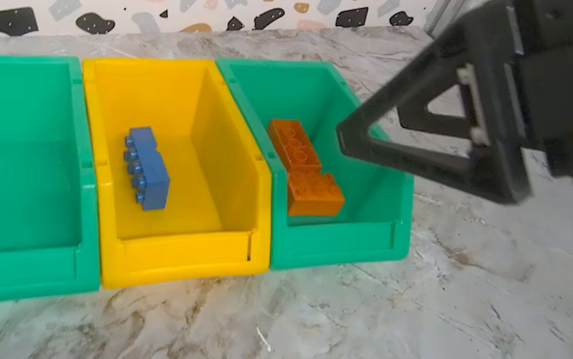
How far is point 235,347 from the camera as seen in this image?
1.036 feet

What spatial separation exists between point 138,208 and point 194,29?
34.6 cm

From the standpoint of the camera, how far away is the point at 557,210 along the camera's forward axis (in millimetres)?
569

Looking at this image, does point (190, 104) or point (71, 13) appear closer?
point (190, 104)

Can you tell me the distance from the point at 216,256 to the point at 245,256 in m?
0.022

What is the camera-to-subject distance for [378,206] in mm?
410

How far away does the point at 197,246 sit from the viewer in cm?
30.5

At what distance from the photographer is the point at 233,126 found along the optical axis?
0.360 metres

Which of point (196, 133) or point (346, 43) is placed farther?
point (346, 43)

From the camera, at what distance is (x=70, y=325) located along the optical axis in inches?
10.90

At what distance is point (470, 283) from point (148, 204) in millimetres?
282

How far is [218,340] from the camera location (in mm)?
314

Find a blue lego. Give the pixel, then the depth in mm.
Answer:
(148,167), 353 mm

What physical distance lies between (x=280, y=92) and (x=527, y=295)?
10.53 inches

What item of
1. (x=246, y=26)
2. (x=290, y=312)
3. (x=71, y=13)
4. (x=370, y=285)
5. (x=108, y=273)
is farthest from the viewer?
(x=246, y=26)

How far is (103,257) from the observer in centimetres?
27.2

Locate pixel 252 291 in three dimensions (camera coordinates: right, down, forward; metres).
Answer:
(-0.029, 0.080, 0.351)

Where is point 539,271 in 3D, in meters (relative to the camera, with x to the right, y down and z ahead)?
(0.216, 0.077, 0.486)
